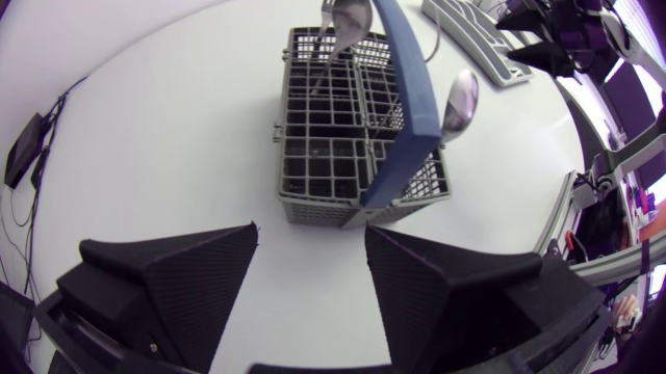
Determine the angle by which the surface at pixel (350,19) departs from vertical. 27°.
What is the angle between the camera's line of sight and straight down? 20°.
